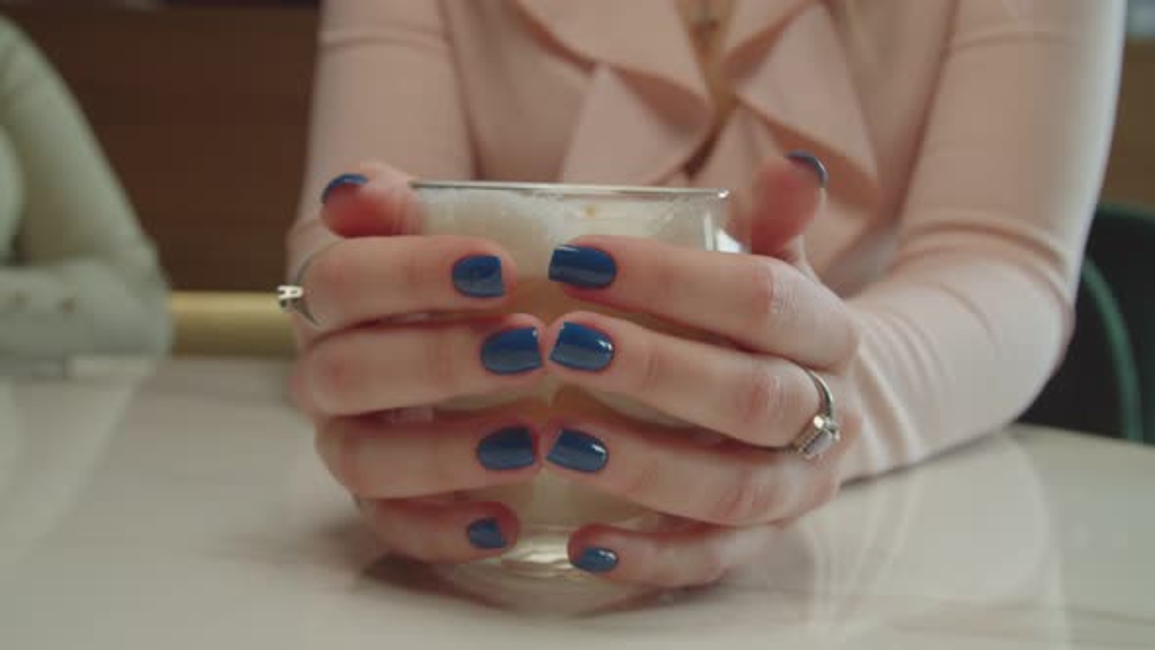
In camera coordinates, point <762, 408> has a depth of 40.0 cm.
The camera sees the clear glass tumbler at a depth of 40.8 cm.
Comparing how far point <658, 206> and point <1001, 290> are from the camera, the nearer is point <658, 206>.
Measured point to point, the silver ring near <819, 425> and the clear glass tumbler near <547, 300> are 7.6 cm apart.
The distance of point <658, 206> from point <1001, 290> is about 22.4 cm.
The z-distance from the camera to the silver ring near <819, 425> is 41.5 cm.
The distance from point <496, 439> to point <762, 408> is 6.6 cm.
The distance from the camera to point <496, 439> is 40.5 cm.
